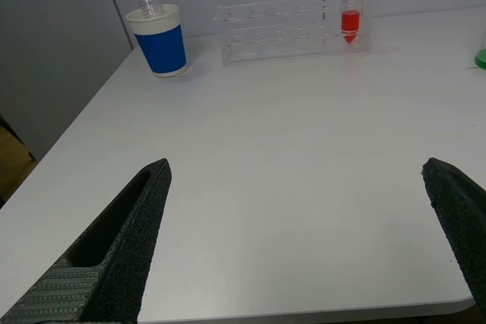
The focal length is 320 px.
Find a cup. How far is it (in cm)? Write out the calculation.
Position in the image: (157, 31)
Edges: (140, 45), (182, 37)
Size in pixels = sqrt((182 - 140)**2 + (45 - 37)**2) = 43 px
True size ~ 6.5 cm
Depth = focal length * true size / size in pixels = 320 * 6.5 / 43 = 48.4 cm
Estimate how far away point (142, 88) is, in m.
0.51
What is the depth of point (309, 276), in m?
0.24
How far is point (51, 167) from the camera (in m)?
0.37
